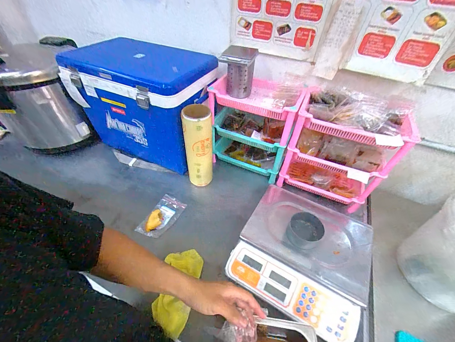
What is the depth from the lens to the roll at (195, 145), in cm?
72.1
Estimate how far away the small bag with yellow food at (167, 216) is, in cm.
69.8
